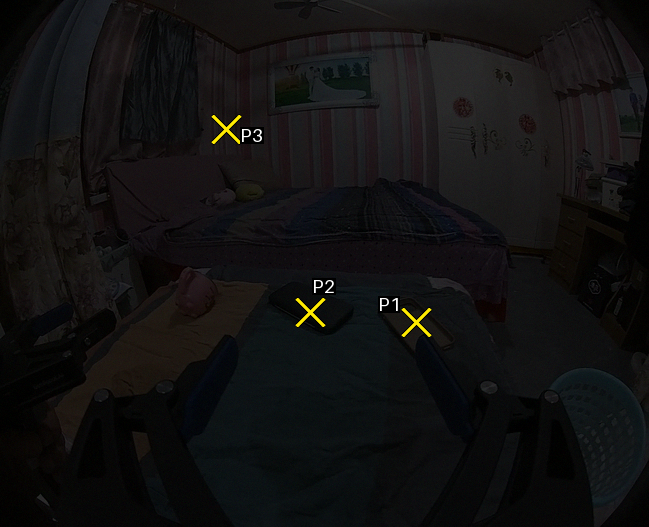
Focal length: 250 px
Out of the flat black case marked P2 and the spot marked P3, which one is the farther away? I'd go with the spot marked P3.
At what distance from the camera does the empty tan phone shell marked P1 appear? It's about 39 cm away.
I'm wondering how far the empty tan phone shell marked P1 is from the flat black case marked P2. 18 cm or so.
